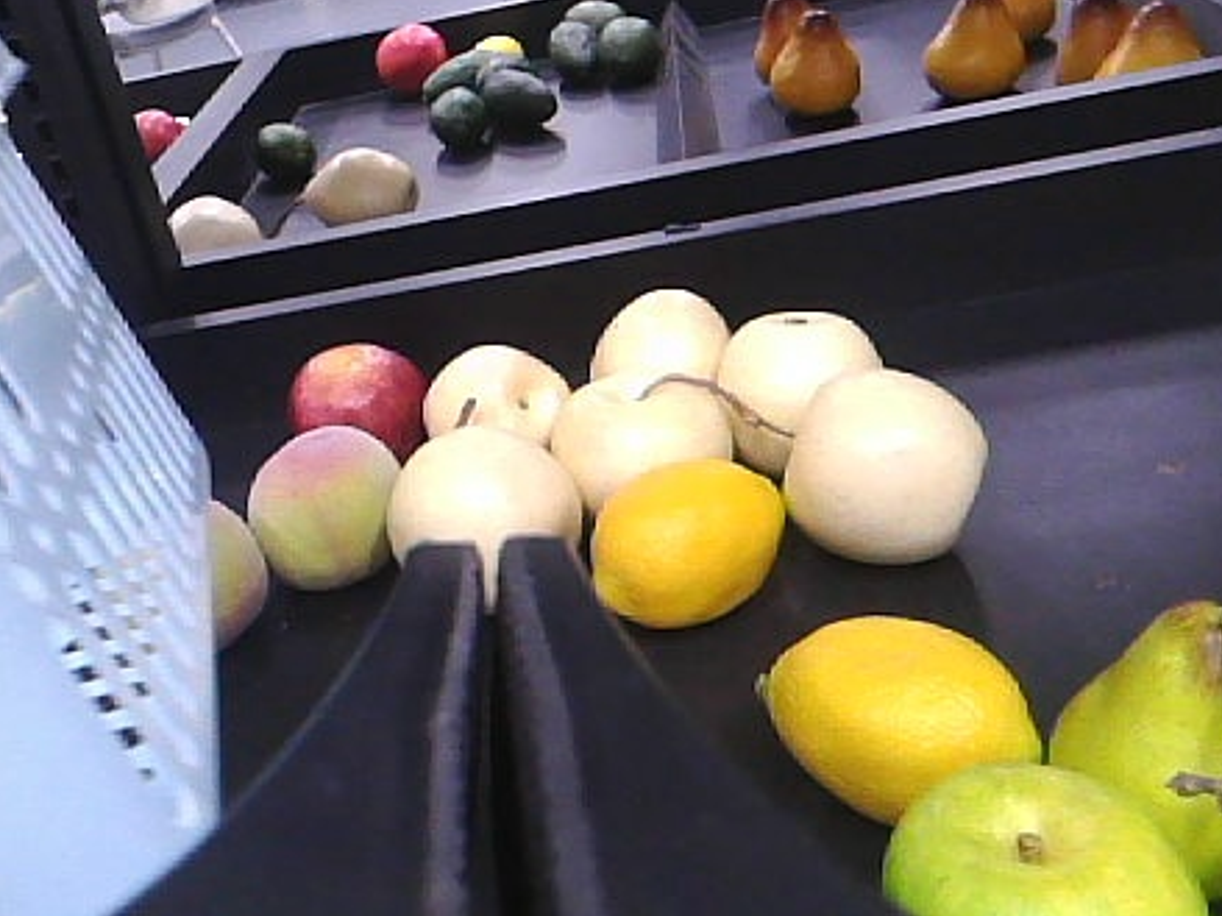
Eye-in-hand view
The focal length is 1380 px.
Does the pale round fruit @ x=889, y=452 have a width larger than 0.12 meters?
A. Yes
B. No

B. No

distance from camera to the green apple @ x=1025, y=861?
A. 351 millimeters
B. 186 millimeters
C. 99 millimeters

A. 351 millimeters

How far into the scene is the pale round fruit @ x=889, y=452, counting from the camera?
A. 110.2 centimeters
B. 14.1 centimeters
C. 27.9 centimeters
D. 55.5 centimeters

D. 55.5 centimeters

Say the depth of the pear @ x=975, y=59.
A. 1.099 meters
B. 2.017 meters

A. 1.099 meters

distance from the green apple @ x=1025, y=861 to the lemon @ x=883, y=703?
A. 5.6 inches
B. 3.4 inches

B. 3.4 inches

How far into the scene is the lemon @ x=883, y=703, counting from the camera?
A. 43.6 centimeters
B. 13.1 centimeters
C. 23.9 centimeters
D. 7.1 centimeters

A. 43.6 centimeters

